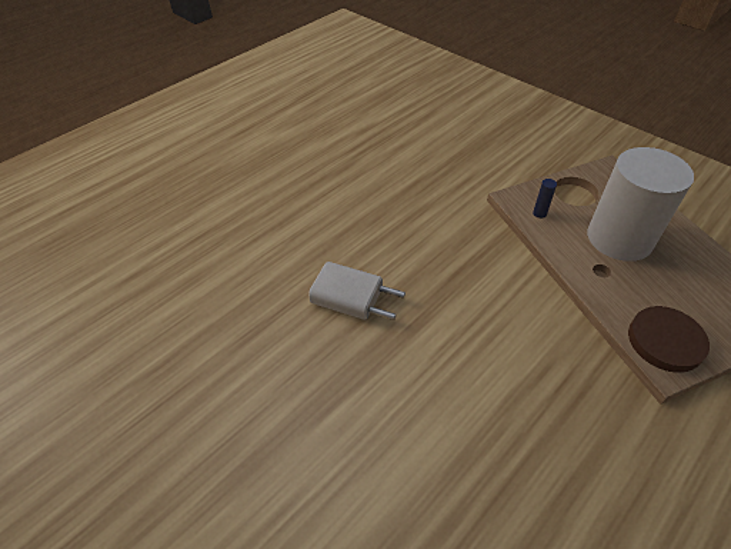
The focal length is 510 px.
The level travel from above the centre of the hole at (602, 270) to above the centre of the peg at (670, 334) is 6 cm.
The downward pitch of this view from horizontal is 50 degrees.
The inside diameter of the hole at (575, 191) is 3 cm.
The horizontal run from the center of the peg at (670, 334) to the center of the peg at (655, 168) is 9 cm.
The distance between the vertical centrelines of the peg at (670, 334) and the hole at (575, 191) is 14 cm.
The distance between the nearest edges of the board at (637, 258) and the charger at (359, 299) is 10 cm.
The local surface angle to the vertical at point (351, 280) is 90 degrees.
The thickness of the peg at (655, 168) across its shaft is 5 cm.
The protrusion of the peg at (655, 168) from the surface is 6 cm.
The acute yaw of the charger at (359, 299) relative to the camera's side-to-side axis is 22 degrees.
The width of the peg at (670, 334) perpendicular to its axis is 4 cm.
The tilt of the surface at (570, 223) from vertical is 90 degrees.
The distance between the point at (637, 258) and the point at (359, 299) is 19 cm.
